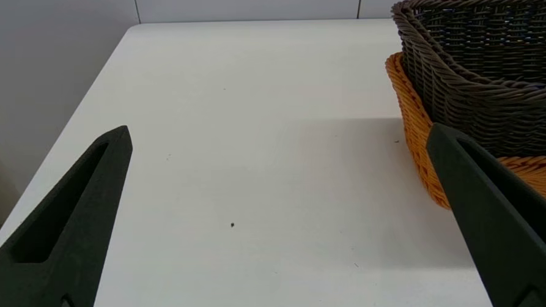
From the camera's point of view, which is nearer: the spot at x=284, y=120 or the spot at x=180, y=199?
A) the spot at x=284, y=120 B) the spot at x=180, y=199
B)
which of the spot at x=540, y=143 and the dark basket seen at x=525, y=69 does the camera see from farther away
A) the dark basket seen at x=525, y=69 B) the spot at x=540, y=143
A)
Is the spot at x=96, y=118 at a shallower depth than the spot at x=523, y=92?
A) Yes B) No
B)
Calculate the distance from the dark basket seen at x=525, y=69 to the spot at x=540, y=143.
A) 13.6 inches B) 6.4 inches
B)
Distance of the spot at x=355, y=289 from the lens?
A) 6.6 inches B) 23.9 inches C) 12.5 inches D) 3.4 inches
C)
